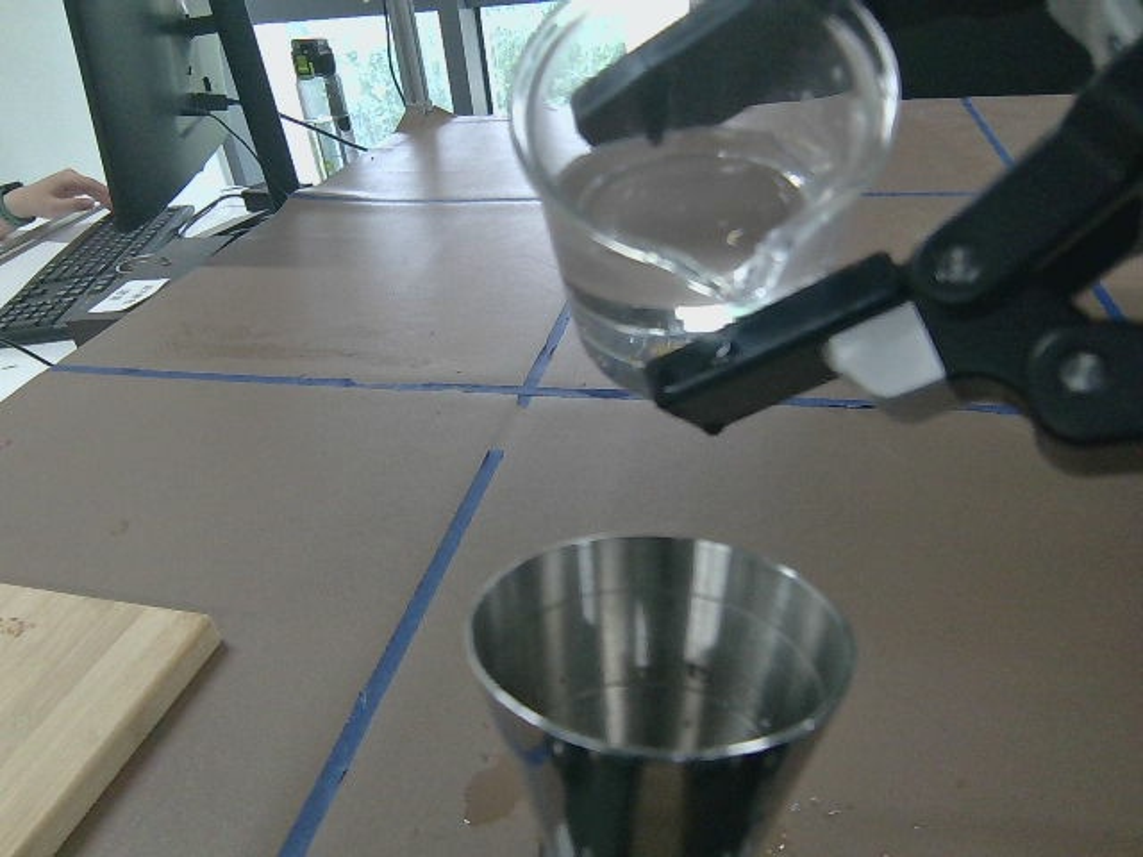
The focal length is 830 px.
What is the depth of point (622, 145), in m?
0.12
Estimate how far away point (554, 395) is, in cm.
56.4
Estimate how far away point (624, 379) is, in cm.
14.5
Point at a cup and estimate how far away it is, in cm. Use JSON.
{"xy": [697, 177], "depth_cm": 12.2}
